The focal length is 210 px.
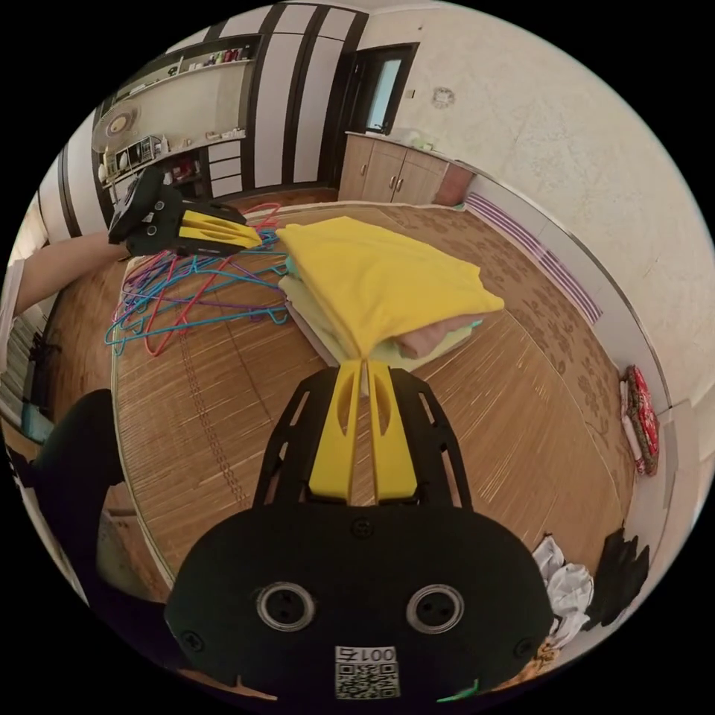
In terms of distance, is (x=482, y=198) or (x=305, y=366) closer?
(x=305, y=366)

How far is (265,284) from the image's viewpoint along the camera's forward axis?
1.230 ft

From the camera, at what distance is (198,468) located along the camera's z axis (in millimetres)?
218

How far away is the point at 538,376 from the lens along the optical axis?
0.46 metres

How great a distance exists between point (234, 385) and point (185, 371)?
10.0cm

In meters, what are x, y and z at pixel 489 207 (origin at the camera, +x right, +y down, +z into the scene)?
(0.932, -1.106, 1.053)

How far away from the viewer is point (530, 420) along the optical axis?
1.246ft

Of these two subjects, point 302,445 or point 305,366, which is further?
point 305,366

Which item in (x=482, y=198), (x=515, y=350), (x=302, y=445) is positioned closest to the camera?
(x=302, y=445)

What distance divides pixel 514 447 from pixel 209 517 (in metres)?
0.54

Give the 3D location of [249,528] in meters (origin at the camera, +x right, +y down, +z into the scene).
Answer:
(-0.029, 0.044, 0.042)

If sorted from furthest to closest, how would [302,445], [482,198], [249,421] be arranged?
[482,198], [249,421], [302,445]

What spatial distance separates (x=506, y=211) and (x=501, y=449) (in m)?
1.57

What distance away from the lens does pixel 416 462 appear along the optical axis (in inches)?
2.60

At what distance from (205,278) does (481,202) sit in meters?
1.72

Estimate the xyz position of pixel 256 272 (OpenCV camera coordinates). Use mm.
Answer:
(-230, -209, 418)

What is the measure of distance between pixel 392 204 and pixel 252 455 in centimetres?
115.0

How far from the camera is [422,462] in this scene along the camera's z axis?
6.6 cm

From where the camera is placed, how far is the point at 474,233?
3.030 ft

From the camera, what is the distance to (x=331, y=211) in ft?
2.19

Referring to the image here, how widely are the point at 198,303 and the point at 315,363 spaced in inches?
11.18

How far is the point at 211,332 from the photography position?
0.33m

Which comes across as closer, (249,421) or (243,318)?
(249,421)
